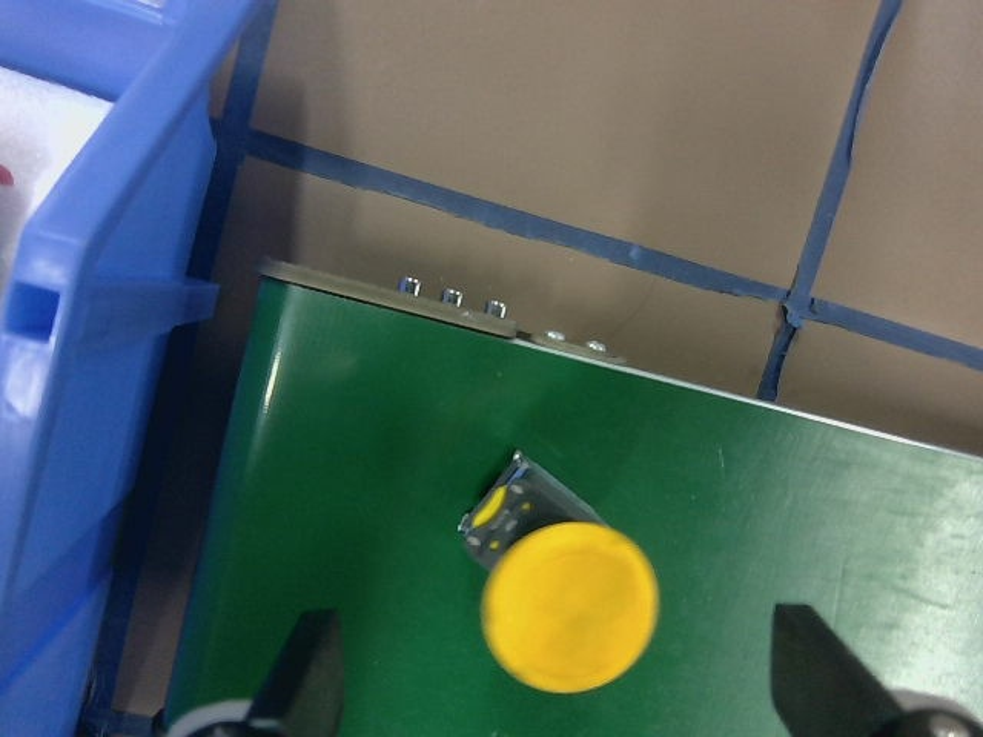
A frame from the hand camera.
The white foam seen at [49, 118] should sit in the middle of the final image. Trimming is not allowed, only adding canvas: which side, left or right?
(A) right (B) left
-> (B)
If the image centre were the origin and the x-axis pointed left, would the white foam seen at [49, 118]'s x value be negative or positive?
(A) negative (B) positive
-> (B)
Moving the blue bin seen at [97, 215] away from the photo's centre by pulling: which side is the puller on, right or left?
(A) left (B) right
-> (A)
Would the NumPy slice img[:, :img.shape[1] // 2] include the part of the blue bin seen at [97, 215]?
(A) no (B) yes
-> (B)
